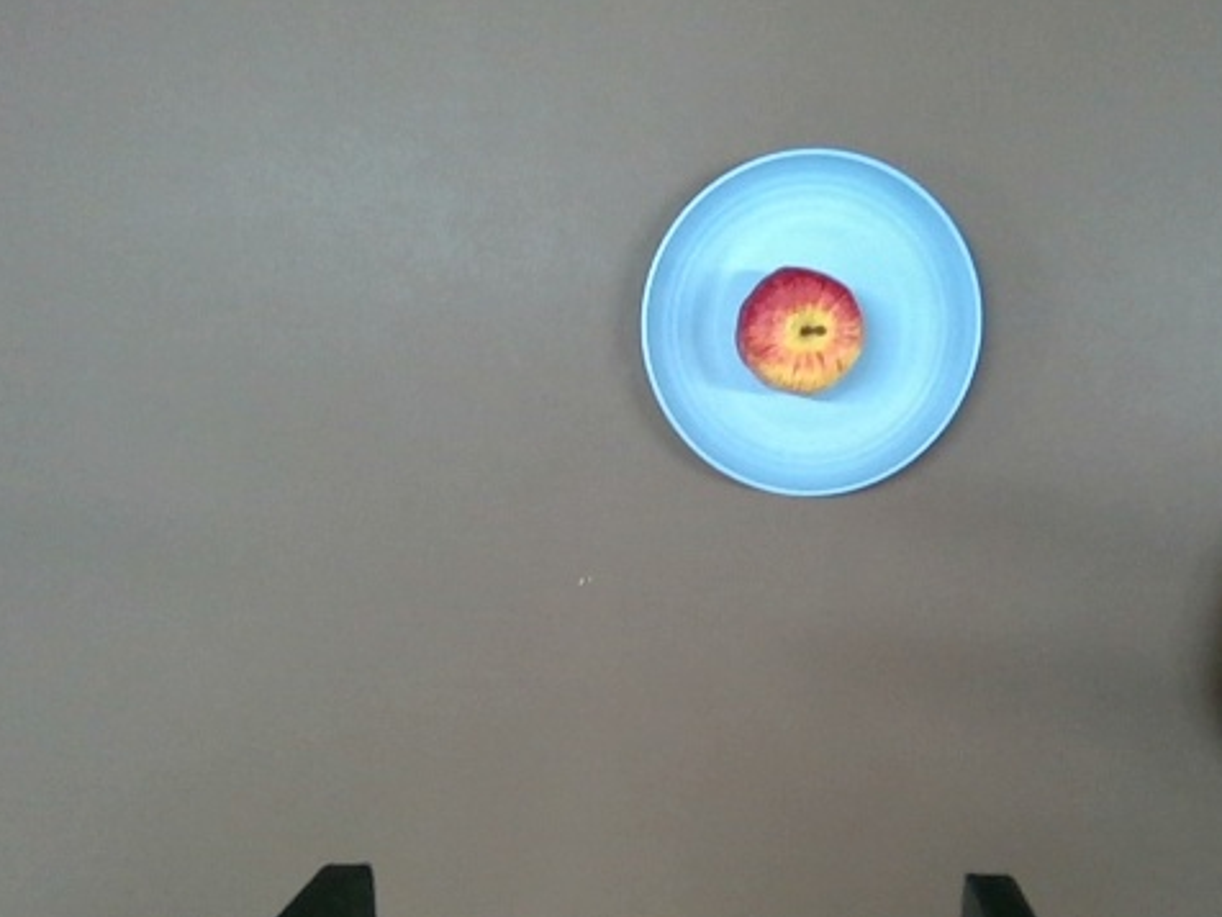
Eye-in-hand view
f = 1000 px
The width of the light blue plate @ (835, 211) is 0.20m.
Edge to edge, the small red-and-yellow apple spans 0.07m.
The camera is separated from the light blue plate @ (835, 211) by 0.59m.
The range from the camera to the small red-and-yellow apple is 0.54m.
